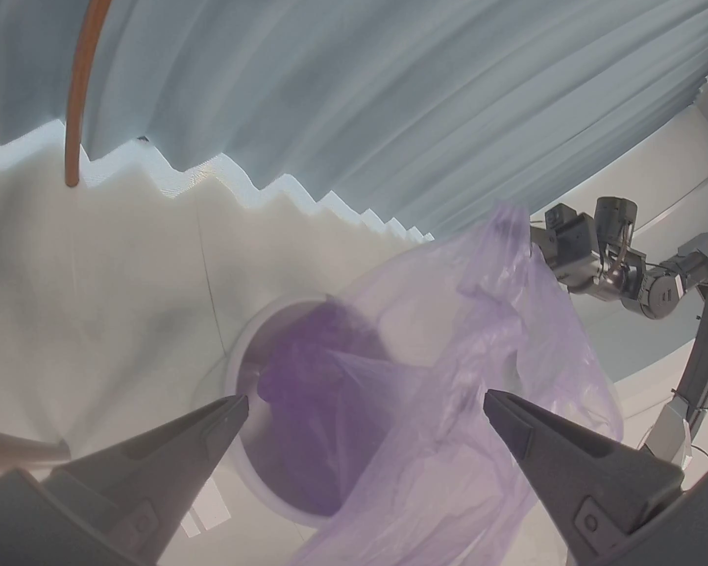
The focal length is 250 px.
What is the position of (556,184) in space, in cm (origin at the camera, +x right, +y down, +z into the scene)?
(132.6, -63.2, 130.3)

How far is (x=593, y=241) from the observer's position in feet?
0.639

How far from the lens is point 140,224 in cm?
36.3

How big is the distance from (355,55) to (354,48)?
1.5 cm

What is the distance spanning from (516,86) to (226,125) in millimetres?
751

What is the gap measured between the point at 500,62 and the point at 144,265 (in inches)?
33.85

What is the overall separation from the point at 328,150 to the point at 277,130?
0.168 m

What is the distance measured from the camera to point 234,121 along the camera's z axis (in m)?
0.423

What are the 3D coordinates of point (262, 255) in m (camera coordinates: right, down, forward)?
(-0.209, -0.061, 0.558)

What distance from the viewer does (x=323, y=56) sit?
0.379 metres

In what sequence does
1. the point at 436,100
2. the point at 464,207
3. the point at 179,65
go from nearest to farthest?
1. the point at 179,65
2. the point at 436,100
3. the point at 464,207

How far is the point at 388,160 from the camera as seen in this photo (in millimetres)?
693

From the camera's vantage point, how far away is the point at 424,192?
0.920m

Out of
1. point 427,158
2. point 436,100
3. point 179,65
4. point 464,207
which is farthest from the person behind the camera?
point 464,207

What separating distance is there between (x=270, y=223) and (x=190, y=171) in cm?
23.4

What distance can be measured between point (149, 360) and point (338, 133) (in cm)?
61.4

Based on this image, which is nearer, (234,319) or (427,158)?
(234,319)

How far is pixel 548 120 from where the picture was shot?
673mm

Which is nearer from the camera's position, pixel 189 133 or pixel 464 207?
pixel 189 133

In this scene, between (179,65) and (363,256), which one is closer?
(179,65)

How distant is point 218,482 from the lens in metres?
0.312

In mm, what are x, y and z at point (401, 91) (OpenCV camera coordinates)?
(109, -451, 501)

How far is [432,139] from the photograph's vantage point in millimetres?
655
